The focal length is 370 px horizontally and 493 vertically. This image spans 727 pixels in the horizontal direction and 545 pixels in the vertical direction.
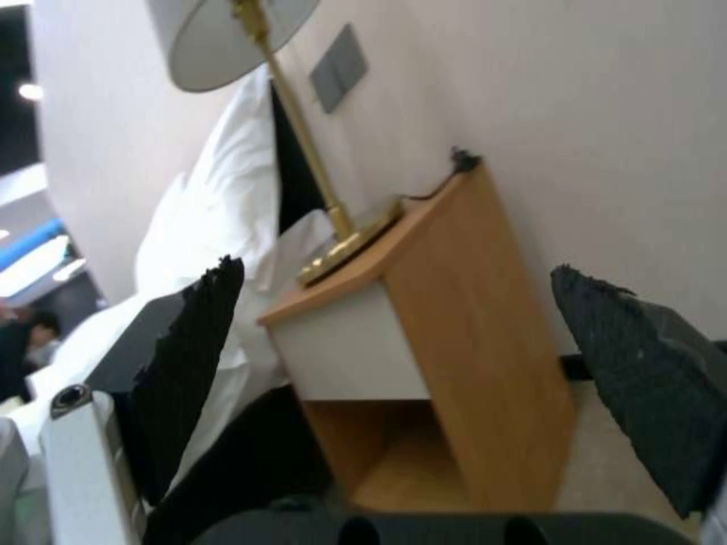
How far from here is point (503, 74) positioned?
66.0 cm

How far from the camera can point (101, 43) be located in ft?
5.46

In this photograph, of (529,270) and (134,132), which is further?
(134,132)

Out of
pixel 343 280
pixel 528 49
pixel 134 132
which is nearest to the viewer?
pixel 343 280

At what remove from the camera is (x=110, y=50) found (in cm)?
163.2

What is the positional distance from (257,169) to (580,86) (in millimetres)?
734

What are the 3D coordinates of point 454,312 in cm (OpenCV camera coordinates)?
(13.2, 4.3, 54.6)

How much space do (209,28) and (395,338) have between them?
501mm

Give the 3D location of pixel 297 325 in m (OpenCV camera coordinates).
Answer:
(-0.121, 0.068, 0.656)

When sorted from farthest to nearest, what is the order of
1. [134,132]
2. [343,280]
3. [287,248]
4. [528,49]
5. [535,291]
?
1. [134,132]
2. [287,248]
3. [535,291]
4. [528,49]
5. [343,280]

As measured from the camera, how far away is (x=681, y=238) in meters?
0.58

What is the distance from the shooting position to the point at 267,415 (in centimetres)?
82.7

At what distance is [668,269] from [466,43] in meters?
0.45

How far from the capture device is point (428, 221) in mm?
539

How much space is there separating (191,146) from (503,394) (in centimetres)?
139.4

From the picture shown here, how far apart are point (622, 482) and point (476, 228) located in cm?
37.6

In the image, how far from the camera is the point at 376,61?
2.693 feet

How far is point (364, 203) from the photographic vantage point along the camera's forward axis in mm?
1008

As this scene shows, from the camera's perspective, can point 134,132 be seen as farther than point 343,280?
Yes

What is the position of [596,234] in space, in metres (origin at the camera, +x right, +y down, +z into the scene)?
(0.412, -0.054, 0.657)

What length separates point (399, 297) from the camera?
0.48 meters

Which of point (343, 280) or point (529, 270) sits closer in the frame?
point (343, 280)

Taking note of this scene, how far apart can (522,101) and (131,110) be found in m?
1.78
